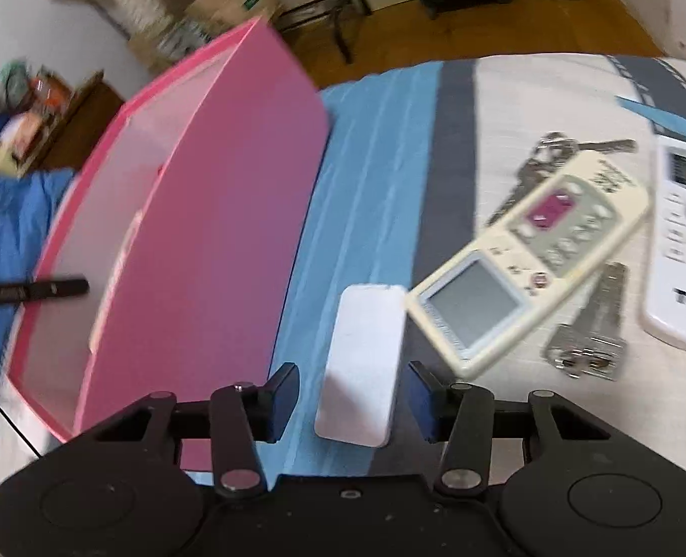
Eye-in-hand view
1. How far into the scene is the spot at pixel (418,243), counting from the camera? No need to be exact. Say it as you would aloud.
Twenty centimetres
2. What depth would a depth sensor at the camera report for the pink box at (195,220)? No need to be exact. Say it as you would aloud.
Seventeen centimetres
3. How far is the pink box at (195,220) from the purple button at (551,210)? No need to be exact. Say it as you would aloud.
Seventeen centimetres
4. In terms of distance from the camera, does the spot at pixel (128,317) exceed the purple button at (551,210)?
No
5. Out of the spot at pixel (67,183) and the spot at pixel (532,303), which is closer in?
The spot at pixel (532,303)
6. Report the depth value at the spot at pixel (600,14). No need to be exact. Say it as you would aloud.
Seventy-seven centimetres
